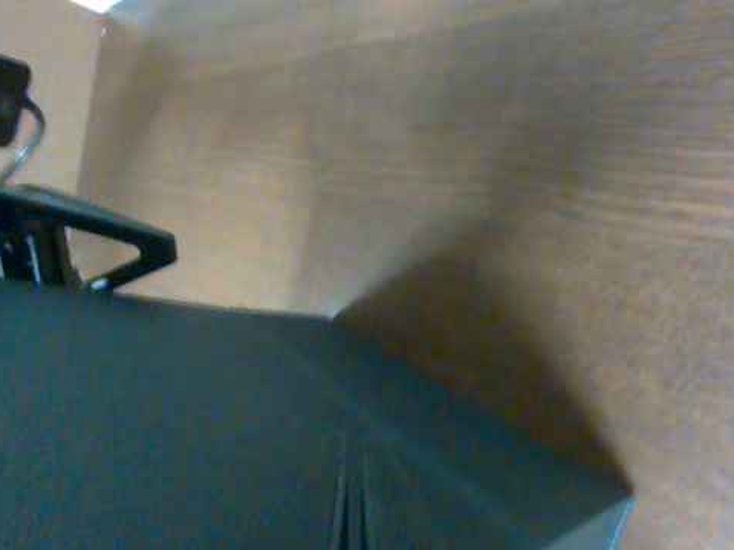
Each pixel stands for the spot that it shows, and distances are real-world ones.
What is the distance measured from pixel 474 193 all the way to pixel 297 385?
13.9 centimetres

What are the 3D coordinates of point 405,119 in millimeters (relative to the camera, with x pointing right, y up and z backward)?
(24, 96, -306)

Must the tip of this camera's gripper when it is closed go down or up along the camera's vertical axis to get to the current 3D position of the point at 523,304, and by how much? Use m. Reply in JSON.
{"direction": "up", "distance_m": 0.020}

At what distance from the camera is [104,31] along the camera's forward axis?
0.79 m

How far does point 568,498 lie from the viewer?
0.18 meters

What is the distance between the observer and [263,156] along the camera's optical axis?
41.6cm

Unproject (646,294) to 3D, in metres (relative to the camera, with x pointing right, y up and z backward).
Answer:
(0.114, -0.008, -0.205)

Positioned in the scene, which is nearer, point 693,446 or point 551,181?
point 693,446

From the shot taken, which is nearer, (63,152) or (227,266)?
(227,266)

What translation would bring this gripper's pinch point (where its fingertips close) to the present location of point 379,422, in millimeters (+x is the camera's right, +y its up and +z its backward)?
(8, -23, -100)

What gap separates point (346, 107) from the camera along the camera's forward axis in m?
0.35

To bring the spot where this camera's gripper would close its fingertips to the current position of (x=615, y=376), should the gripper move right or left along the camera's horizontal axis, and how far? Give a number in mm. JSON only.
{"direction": "right", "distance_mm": 107}

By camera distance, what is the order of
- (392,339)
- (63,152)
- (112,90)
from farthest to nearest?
(63,152), (112,90), (392,339)

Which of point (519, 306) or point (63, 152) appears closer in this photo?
point (519, 306)

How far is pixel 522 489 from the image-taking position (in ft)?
0.59

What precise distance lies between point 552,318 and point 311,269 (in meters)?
0.18

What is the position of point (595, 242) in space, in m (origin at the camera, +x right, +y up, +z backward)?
(0.101, 0.015, -0.221)

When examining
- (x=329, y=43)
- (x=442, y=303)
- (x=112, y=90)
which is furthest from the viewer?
(x=112, y=90)

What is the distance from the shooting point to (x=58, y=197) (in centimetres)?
23.1

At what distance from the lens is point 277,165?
15.76 inches

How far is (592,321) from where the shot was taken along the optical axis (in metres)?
0.22

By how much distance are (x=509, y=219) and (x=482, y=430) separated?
10.3cm

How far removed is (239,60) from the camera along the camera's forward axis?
0.46m

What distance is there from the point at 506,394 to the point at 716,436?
85 mm

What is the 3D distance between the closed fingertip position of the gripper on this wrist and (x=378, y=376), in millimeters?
162

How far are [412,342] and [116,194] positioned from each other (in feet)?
1.81

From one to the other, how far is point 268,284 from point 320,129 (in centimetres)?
12.7
